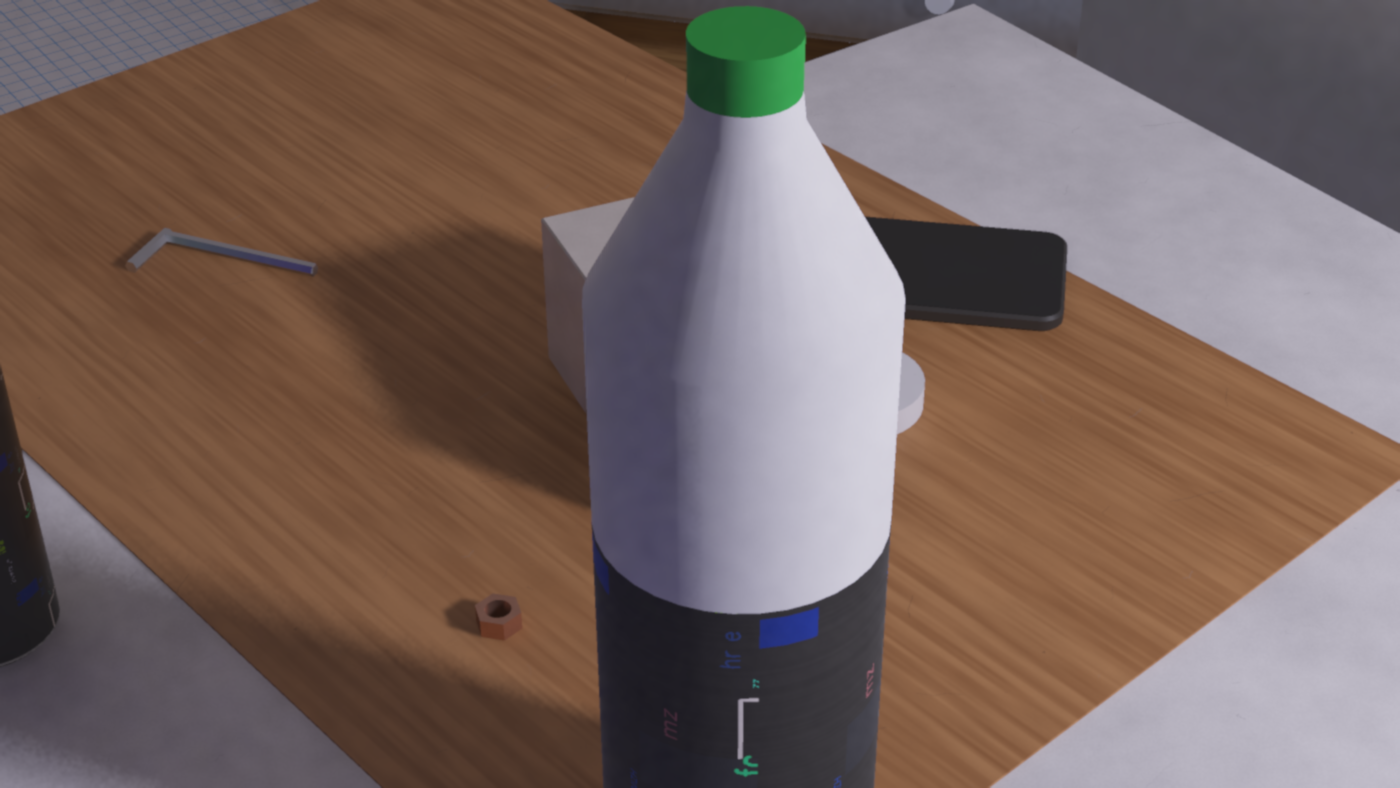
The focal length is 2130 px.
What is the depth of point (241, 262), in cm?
102.3
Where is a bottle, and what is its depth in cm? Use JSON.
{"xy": [741, 440], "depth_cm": 55.5}
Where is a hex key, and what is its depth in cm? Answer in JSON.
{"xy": [219, 251], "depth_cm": 102.4}
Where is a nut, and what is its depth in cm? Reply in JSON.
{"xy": [497, 609], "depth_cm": 81.7}
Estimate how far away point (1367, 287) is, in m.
1.00
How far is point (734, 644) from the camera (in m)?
0.60
